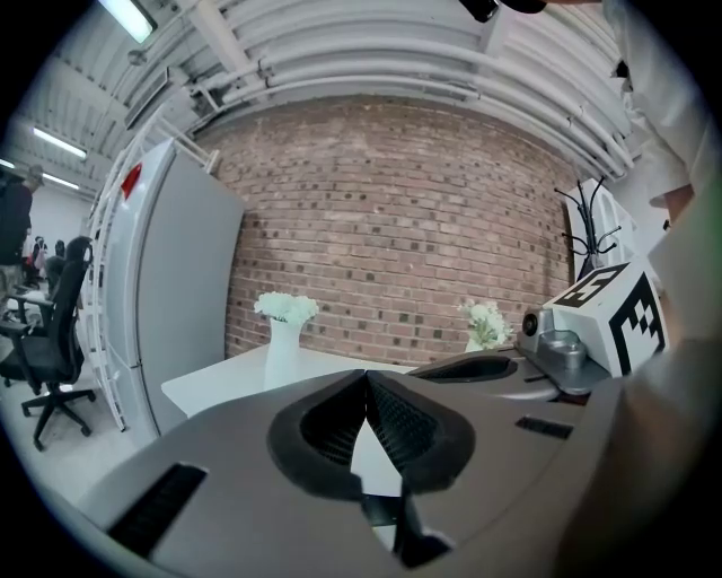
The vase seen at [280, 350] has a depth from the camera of 13.5 inches.
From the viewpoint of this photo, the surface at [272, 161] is 35.1 inches away.
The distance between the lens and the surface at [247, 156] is 36.0 inches.
